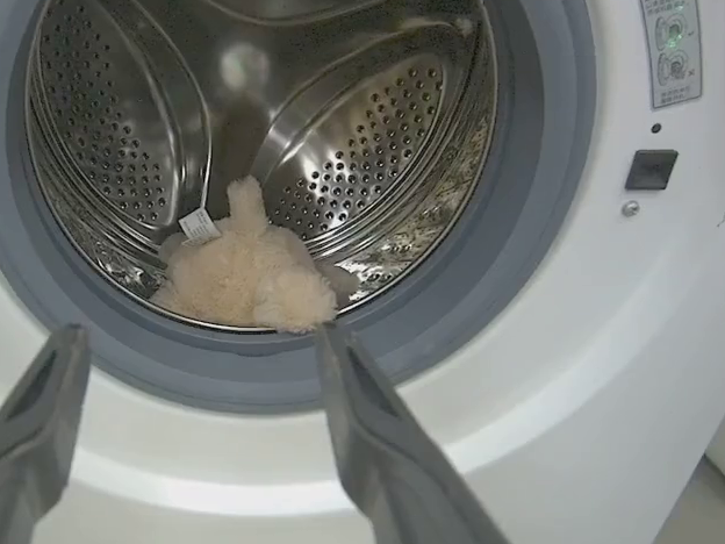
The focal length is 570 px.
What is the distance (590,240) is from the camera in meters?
0.369

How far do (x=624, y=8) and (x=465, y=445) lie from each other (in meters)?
0.276

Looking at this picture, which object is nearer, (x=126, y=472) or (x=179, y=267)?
(x=126, y=472)

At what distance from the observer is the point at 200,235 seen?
0.484 meters

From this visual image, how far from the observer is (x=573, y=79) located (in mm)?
319

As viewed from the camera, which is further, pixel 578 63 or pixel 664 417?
pixel 664 417

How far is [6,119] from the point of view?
10.45 inches

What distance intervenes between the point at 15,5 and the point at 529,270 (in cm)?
31.3

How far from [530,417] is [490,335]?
0.068 meters

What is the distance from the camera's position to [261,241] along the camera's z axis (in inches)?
18.94

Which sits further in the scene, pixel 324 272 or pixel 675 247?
pixel 324 272

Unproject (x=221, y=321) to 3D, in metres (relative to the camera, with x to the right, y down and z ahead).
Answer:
(-0.120, 0.042, 0.470)

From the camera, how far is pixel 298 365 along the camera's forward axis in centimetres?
40.3

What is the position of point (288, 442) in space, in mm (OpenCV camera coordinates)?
(-53, 123, 400)

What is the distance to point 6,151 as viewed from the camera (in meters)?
0.272

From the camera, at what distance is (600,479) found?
438mm

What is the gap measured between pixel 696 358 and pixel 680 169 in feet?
0.396

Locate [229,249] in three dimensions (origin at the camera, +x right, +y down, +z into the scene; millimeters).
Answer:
(-114, -20, 478)

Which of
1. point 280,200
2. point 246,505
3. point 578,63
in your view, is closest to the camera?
point 578,63

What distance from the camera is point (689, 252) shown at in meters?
0.371

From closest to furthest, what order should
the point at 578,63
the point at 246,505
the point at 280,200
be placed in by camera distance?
1. the point at 578,63
2. the point at 246,505
3. the point at 280,200

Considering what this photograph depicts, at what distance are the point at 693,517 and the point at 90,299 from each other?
0.763 meters

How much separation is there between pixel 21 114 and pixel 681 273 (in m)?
0.386
